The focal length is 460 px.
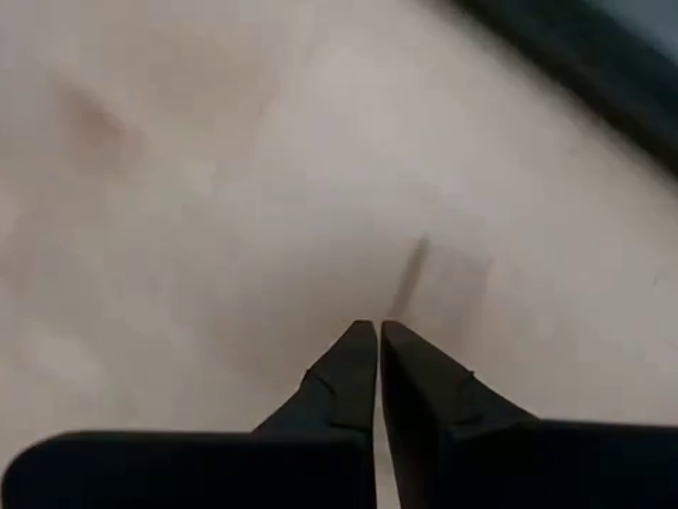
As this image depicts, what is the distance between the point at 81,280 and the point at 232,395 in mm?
73

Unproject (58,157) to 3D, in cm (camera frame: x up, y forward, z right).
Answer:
(3.7, 17.4, -10.9)

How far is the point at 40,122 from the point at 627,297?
0.235 metres

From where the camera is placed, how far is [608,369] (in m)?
0.173

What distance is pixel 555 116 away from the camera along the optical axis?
0.570 ft

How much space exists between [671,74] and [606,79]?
2.0 cm

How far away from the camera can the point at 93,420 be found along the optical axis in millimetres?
173

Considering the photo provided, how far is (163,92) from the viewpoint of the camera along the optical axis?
0.175m

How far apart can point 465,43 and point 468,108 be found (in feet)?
0.082

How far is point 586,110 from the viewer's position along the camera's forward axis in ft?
0.570

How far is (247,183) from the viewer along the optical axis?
17.4 cm

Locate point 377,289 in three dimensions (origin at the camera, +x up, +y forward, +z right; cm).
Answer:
(-1.3, 17.3, 1.5)

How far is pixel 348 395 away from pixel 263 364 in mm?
109

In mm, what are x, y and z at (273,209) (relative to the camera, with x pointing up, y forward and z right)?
(17, 174, -25)

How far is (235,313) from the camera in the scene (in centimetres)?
17.3

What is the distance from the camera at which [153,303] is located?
17.4 centimetres

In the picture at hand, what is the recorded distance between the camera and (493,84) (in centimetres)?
17.4
